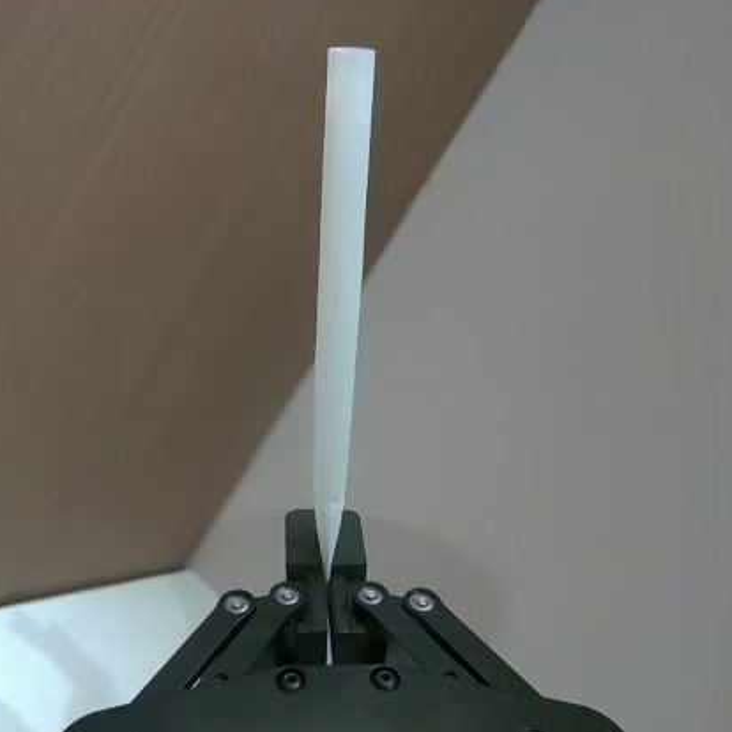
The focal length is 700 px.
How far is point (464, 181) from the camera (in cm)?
68.9
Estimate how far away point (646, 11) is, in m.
0.613
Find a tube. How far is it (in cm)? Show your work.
Pixel: (338, 333)
Edges: (323, 571), (352, 47)
Apparent span = sqrt((352 - 323)**2 + (571 - 47)**2) = 525 px
Actual span ~ 11.4 cm
Distance from the camera = focal length * actual span / apparent span = 700 * 11.4 / 525 = 15.2 cm
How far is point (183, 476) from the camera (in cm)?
71.1
